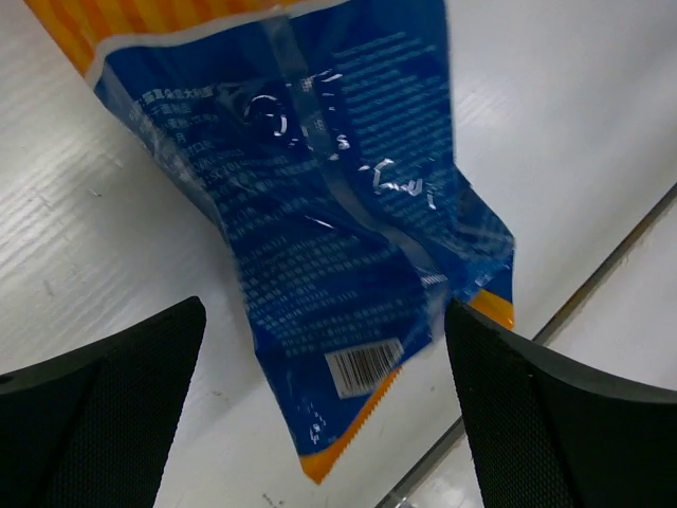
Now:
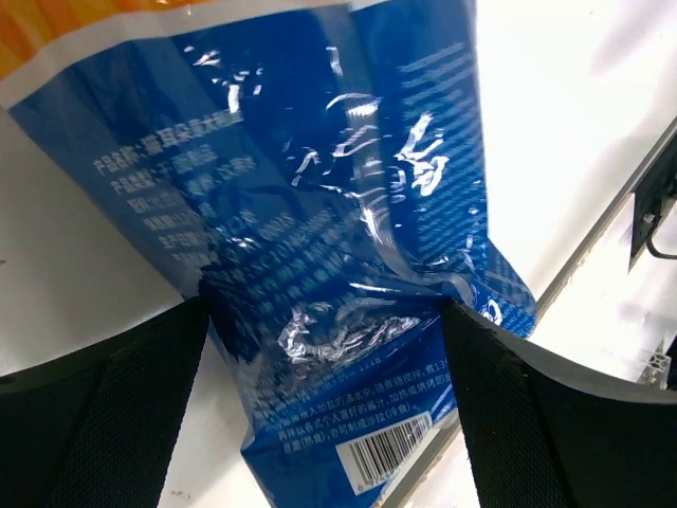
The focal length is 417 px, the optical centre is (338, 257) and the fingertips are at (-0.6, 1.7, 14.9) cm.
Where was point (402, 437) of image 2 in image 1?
[377, 357]
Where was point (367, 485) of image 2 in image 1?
[348, 392]
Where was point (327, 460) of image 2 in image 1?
[318, 366]
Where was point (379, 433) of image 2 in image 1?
[358, 350]
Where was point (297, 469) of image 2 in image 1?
[297, 371]
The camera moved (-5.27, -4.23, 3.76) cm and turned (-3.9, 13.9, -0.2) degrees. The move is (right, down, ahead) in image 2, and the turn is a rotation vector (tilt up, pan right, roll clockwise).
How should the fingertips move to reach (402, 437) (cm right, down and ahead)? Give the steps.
In image 1: (377, 357)
Lens distortion: small
Without the rotation = (377, 357) rotated by (3.9, -13.9, 0.2) degrees = (275, 328)
Shift in x = 275 - 402 = -127 px
Pixels from centre = 275 - 338 = -63 px
Depth = (focal length * move right - pixels from centre * move ahead) / shift = (417 * (-5.27) - (-63) * 3.76) / (-127) = (-2197.59 - (-236.88)) / (-127) = -1960.71 / (-127) = 15.4 cm
Right of the camera = (x - centre x) * depth / focal length = (402 - 338) * 15.4 / 417 = 2.4 cm
Down from the camera = (y - centre y) * depth / focal length = (437 - 257) * 15.4 / 417 = 6.6 cm
Offset = (right, down, depth) - fingertips = (2.4, 6.6, 15.4) - (-0.6, 1.7, 14.9) = (3.0, 4.9, 0.5) cm
Between the fingers? no
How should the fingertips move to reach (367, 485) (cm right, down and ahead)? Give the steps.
In image 1: (348, 392)
Lens distortion: small
Without the rotation = (348, 392) rotated by (3.9, -13.9, 0.2) degrees = (246, 364)
Shift in x = 246 - 367 = -121 px
Pixels from centre = 246 - 338 = -92 px
Depth = (focal length * move right - pixels from centre * move ahead) / shift = (417 * (-5.27) - (-92) * 3.76) / (-121) = (-2197.59 - (-345.92)) / (-121) = -1851.67 / (-121) = 15.3 cm
Right of the camera = (x - centre x) * depth / focal length = (367 - 338) * 15.3 / 417 = 1.1 cm
Down from the camera = (y - centre y) * depth / focal length = (485 - 257) * 15.3 / 417 = 8.4 cm
Offset = (right, down, depth) - fingertips = (1.1, 8.4, 15.3) - (-0.6, 1.7, 14.9) = (1.7, 6.7, 0.4) cm
Between the fingers? no
